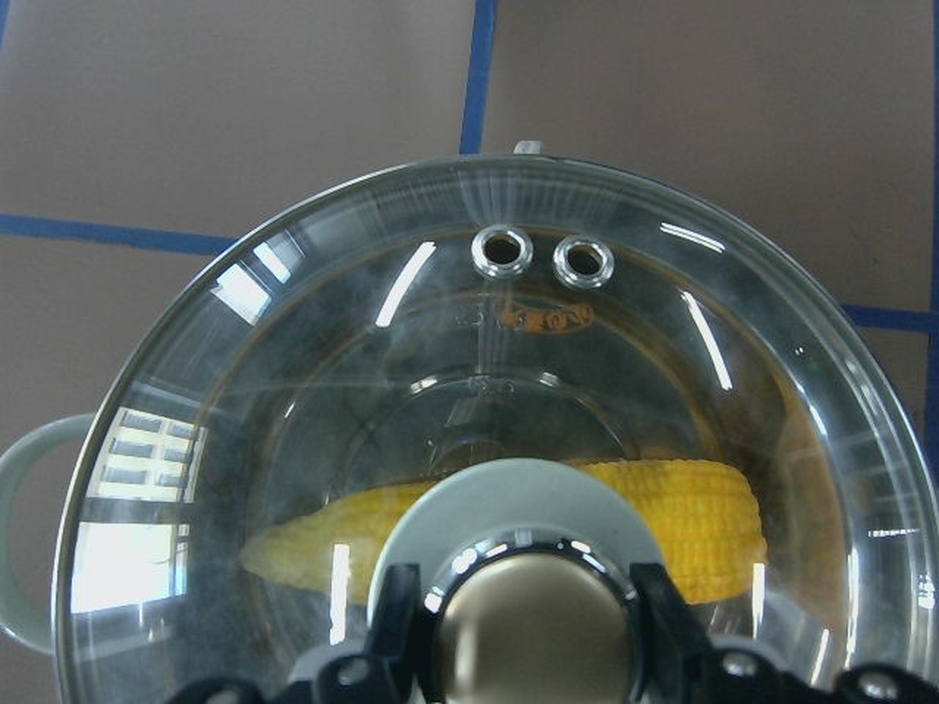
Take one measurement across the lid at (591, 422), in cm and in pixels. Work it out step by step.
Real size ≈ 22.3 cm
Edges: (91, 434), (902, 415)
Apparent size = √((902 - 91)² + (434 - 415)²) = 811 px
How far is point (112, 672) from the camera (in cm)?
18.6
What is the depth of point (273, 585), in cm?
21.2
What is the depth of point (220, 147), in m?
0.33
